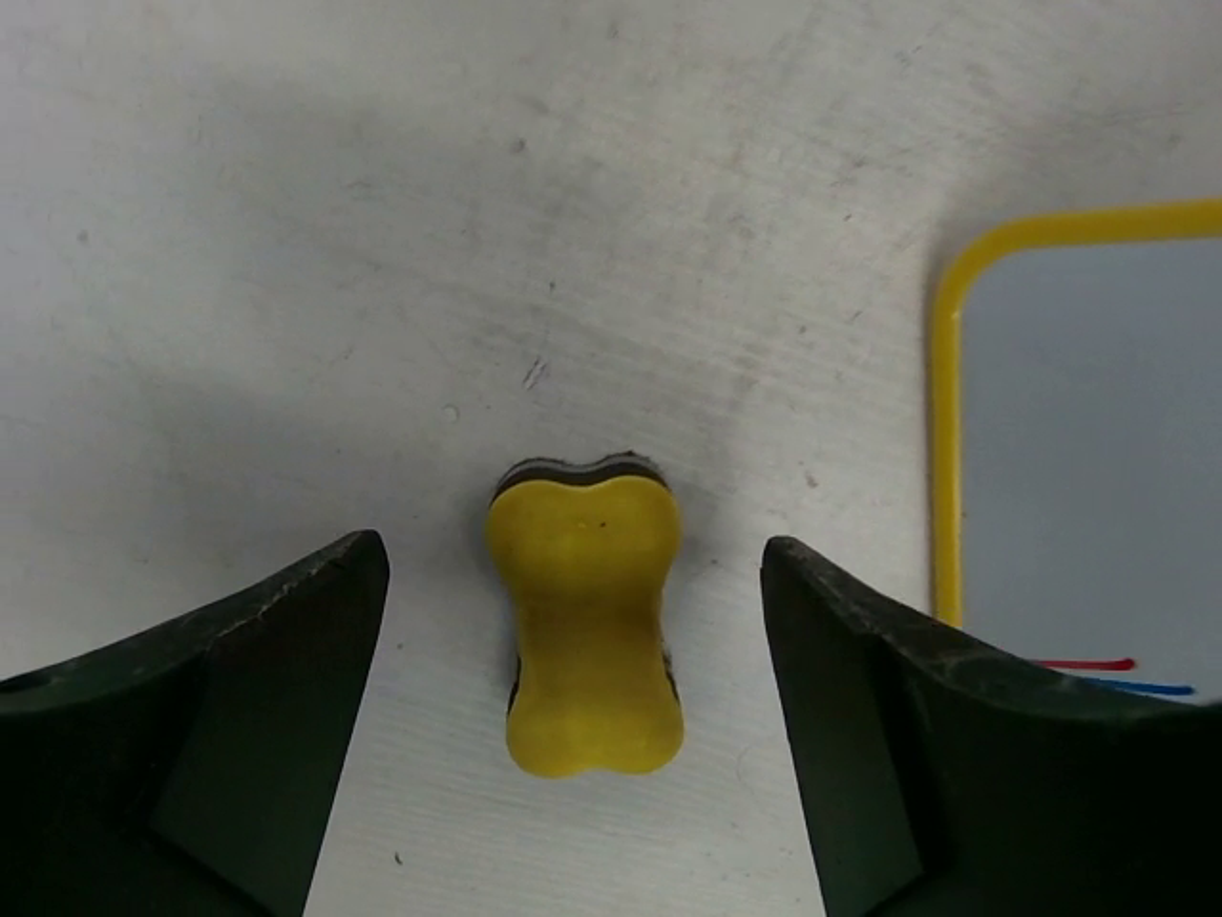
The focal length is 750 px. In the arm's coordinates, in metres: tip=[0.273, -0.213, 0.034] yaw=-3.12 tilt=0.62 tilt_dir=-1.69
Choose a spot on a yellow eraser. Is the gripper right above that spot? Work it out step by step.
Yellow eraser: pixel (583, 535)
Spot straight below the gripper: (569, 546)
Offset right in the image: about 0.002 m
Offset up in the image: about 0.002 m
Image right, in the arm's axes = (cos(yaw), sin(yaw)) = (cos(-3.12), sin(-3.12)) = (-1.000, -0.022)
Image up, in the arm's axes = (-sin(yaw), cos(yaw)) = (0.022, -1.000)
Move = offset right * image right + offset up * image up = 0.002 * (-1.000, -0.022) + 0.002 * (0.022, -1.000) = (-0.002, -0.002) m
New position = tip + move = (0.273, -0.213) + (-0.002, -0.002) = (0.271, -0.215) m
Length of the move = sqrt((-0.002)^2 + (-0.002)^2) = 0.003 m
Lined up (within 0.02 m)? 0.003 < 0.02, so yes
